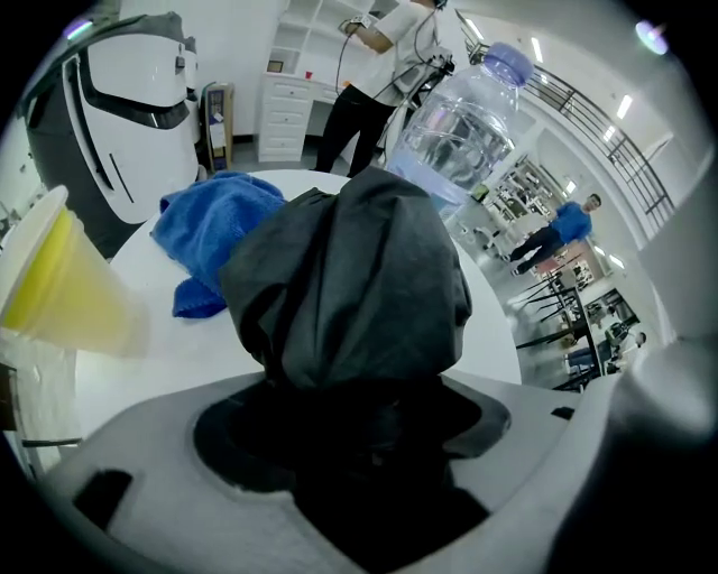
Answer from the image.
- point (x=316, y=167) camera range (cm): 112.4
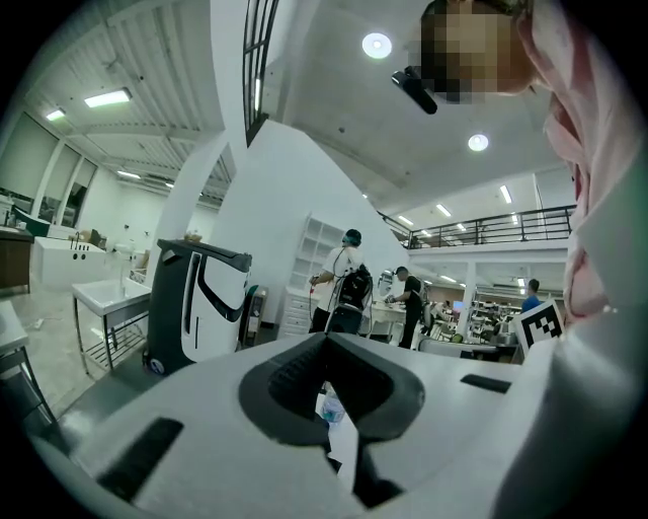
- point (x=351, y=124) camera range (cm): 405.0
